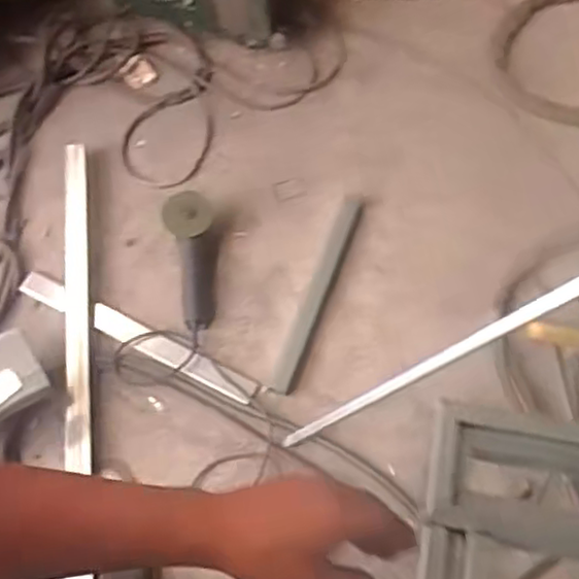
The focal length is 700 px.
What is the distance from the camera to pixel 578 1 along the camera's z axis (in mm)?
1915

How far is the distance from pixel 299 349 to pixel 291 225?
341 millimetres

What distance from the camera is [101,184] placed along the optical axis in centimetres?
180.9

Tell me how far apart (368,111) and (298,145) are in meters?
0.227

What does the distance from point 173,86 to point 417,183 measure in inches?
28.99

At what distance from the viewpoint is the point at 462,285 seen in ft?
5.323

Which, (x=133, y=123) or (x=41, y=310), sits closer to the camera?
(x=41, y=310)

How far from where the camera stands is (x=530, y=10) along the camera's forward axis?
197.6 centimetres

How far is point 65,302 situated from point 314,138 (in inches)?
29.92

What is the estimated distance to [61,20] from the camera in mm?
2034

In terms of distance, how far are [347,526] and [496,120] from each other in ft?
5.191

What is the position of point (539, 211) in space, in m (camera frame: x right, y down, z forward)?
(0.607, -0.189, 1.690)

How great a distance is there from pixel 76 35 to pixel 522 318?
152.5cm

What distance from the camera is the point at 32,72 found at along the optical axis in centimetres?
194.8

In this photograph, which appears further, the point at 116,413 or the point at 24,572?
the point at 116,413

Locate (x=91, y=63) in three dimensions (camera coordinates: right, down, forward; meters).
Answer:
(-0.552, -0.630, 1.991)

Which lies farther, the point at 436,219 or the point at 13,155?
the point at 13,155

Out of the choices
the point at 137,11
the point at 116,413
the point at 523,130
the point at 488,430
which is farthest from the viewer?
the point at 137,11

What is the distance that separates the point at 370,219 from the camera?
5.665 ft

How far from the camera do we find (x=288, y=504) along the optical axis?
492 mm

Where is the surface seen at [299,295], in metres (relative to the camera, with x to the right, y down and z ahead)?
(0.023, 0.013, 1.631)

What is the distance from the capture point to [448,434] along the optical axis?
671 millimetres

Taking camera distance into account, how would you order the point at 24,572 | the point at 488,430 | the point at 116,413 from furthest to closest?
the point at 116,413
the point at 488,430
the point at 24,572
